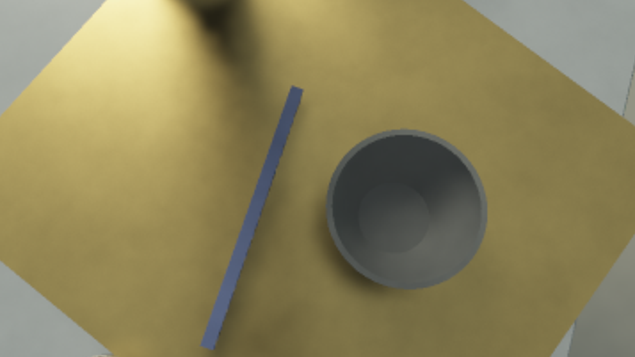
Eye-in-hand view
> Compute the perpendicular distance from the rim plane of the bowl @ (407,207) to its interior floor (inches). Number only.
1.8
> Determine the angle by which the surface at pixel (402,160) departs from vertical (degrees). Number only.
33
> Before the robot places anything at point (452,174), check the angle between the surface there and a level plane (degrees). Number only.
65
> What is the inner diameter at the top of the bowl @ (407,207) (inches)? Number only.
4.1
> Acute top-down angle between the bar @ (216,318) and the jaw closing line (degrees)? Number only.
70
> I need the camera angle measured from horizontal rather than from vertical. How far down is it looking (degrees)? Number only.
77
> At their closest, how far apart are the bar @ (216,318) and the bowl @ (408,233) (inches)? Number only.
1.9
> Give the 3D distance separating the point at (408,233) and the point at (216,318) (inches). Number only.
6.2
